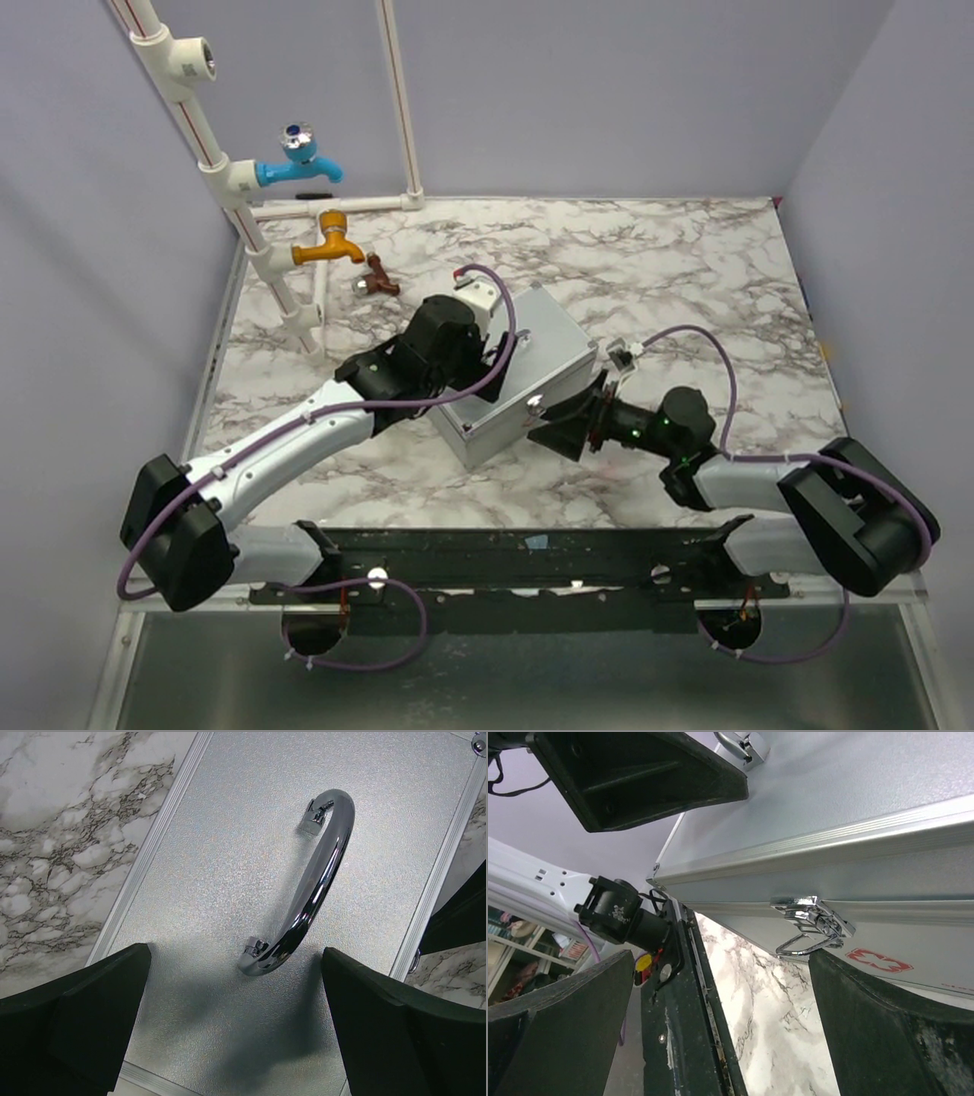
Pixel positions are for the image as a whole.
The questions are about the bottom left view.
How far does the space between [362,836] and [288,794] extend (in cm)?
4.6

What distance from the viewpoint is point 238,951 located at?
153 mm

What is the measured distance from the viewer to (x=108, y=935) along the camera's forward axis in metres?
0.153

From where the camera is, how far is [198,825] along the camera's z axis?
0.158 metres

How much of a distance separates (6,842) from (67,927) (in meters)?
0.113

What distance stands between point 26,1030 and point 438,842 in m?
0.192

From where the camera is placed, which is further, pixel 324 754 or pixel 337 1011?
pixel 324 754

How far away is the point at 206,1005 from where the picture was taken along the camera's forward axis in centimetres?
15.1

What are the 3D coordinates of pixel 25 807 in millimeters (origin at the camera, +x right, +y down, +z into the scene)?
(-236, -118, 315)

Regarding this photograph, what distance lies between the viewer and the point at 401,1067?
72mm

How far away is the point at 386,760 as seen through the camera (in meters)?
0.162

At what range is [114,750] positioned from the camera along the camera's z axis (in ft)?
1.056

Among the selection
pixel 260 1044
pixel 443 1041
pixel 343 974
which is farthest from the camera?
pixel 260 1044

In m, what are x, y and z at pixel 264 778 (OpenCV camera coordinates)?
(0.011, -0.075, 0.160)

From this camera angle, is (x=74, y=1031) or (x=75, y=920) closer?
(x=74, y=1031)

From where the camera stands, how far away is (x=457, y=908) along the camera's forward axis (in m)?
0.190

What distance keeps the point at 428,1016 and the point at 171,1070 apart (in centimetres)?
12.8
